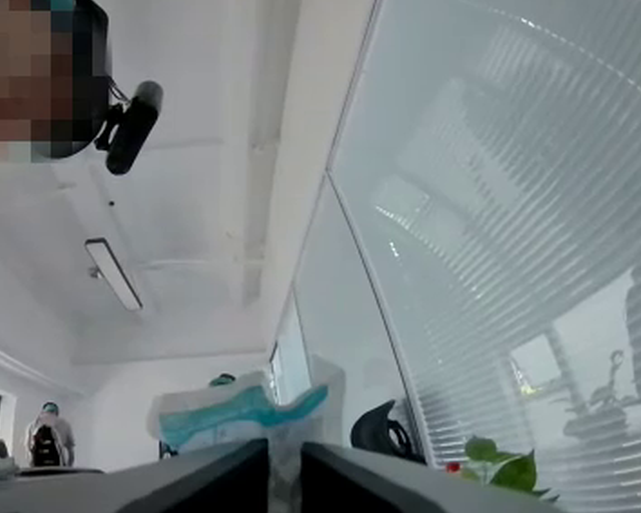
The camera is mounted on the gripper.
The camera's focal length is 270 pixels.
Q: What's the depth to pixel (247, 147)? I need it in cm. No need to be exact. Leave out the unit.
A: 243
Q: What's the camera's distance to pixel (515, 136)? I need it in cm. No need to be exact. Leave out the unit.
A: 53
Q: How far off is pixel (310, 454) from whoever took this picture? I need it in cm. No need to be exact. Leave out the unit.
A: 8
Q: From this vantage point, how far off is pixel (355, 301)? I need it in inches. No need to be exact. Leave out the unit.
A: 49
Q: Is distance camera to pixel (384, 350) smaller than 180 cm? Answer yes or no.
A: Yes
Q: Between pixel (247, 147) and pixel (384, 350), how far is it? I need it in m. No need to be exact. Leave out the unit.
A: 2.17
